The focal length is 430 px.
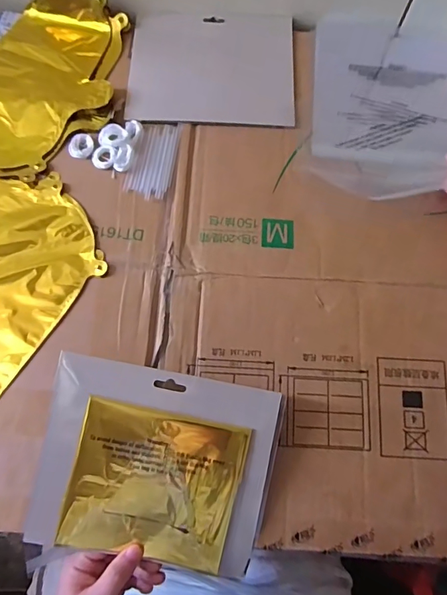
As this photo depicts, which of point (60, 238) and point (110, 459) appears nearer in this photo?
point (110, 459)

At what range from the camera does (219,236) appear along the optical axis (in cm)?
44.8

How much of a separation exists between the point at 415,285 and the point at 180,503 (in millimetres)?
310

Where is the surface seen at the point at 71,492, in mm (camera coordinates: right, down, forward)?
(-132, 169, 371)

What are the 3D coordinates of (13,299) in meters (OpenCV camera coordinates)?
(-0.208, 0.002, 0.426)

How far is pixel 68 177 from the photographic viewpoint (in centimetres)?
46.9

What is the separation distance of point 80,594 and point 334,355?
30.3 centimetres

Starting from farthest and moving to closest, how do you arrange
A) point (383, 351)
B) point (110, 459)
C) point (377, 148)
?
point (377, 148), point (383, 351), point (110, 459)

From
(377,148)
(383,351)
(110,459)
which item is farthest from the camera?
(377,148)

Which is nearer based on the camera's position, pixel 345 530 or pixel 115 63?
pixel 345 530

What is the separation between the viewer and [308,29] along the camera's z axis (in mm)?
537

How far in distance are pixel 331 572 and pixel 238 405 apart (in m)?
0.330

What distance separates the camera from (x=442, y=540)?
0.381 meters

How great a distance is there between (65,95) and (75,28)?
140 mm

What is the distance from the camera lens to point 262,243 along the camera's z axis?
44.7cm

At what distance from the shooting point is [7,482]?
1.264ft

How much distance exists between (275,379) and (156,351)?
0.118 m

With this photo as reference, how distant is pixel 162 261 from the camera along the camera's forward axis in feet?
1.450

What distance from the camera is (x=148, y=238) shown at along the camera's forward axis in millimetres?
451

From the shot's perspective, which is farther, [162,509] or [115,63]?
[115,63]

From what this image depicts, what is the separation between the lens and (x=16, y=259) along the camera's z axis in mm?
440

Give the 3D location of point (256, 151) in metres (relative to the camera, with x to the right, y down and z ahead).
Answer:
(0.037, -0.164, 0.482)

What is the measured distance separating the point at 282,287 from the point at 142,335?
14.6 centimetres
